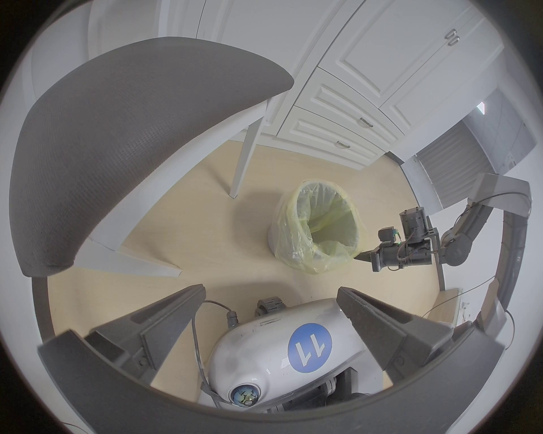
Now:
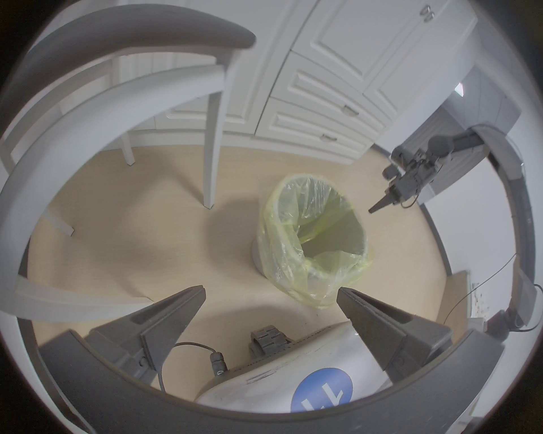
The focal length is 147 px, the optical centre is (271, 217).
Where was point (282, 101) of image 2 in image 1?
[304, 110]
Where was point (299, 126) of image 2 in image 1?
[316, 132]
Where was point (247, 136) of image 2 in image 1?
[269, 136]
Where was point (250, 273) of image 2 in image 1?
[263, 254]
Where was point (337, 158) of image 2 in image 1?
[349, 163]
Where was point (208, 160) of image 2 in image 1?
[243, 161]
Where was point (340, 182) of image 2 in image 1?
[348, 186]
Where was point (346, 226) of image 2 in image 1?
[344, 224]
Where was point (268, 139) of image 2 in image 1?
[288, 141]
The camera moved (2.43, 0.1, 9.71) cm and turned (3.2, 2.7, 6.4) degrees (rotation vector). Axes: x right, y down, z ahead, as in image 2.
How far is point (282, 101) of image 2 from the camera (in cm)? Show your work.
In image 1: (304, 110)
Lens distortion: too large to triangulate
Estimated depth ~ 47.2 cm
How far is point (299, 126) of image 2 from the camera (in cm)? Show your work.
In image 1: (316, 132)
Lens distortion: too large to triangulate
Estimated depth ~ 60.4 cm
